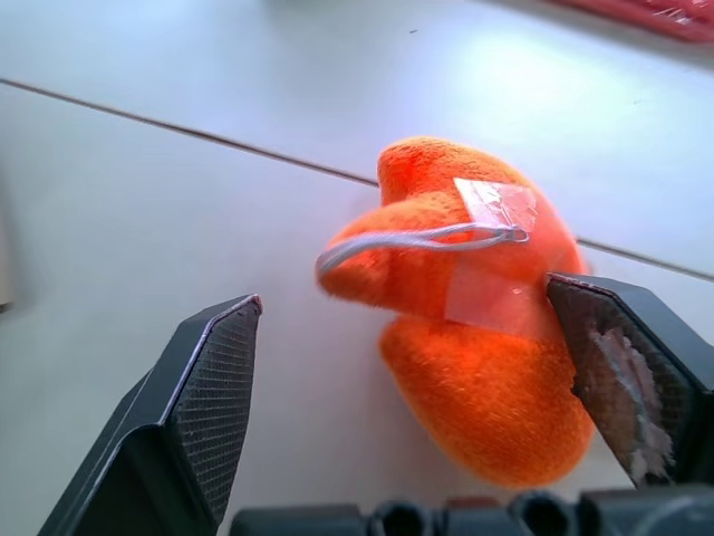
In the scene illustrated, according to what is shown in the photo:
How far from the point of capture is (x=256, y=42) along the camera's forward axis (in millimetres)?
223

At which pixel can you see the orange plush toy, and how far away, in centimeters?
(475, 313), 10.1 centimeters

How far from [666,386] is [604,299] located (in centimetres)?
2.1

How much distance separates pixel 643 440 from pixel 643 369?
11 millimetres

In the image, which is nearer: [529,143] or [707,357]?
[707,357]

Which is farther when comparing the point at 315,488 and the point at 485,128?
the point at 485,128

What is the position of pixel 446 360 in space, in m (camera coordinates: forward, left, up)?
(0.097, -0.021, -0.020)

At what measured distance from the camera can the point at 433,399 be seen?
0.314 ft

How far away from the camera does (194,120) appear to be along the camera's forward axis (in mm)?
188

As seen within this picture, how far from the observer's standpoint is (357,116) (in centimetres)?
19.6

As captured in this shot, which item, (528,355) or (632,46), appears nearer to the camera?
(528,355)

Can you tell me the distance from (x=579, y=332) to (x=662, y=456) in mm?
30

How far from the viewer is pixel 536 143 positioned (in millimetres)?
196

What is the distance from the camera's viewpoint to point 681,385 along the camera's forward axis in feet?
0.199

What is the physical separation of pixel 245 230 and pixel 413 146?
66mm

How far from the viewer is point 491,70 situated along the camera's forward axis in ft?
0.740

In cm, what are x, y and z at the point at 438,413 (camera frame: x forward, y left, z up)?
(9.5, -1.9, -3.2)

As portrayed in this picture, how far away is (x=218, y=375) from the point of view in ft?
0.254
